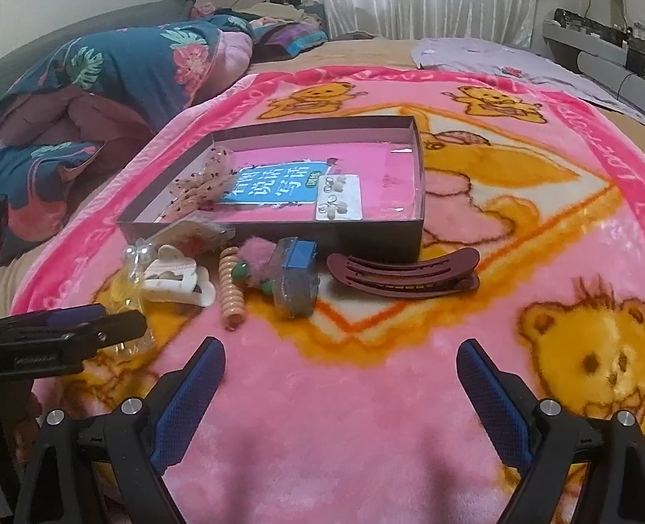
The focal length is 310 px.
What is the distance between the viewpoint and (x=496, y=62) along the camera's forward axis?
2.414 ft

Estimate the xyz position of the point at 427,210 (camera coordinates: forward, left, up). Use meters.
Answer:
(0.277, -0.099, 0.049)

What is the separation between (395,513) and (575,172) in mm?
419

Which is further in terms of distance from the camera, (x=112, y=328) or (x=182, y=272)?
(x=182, y=272)

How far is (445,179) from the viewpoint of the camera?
0.31 metres

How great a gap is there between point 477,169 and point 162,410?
0.36 meters

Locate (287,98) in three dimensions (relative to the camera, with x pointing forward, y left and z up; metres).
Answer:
(0.600, 0.080, 0.354)

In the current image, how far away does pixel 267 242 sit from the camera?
8.55 inches

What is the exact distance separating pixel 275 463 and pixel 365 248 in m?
0.15

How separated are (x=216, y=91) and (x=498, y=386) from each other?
0.94 m

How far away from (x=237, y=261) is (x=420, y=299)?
13.1cm

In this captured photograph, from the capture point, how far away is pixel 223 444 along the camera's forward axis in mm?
150

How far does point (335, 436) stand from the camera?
0.15 m

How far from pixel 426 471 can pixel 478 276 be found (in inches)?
5.63

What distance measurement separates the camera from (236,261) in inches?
8.56

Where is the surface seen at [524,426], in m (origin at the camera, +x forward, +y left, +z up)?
(0.061, -0.054, -0.045)

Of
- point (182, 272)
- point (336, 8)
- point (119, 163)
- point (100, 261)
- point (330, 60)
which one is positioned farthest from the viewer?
point (336, 8)

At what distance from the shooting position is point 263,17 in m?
1.54

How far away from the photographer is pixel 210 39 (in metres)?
0.58

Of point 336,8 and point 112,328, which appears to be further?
point 336,8

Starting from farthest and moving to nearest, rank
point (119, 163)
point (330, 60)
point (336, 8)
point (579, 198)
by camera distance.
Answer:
point (336, 8) → point (330, 60) → point (119, 163) → point (579, 198)

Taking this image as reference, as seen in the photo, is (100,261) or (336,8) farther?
(336,8)

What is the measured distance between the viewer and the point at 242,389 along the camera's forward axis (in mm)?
171
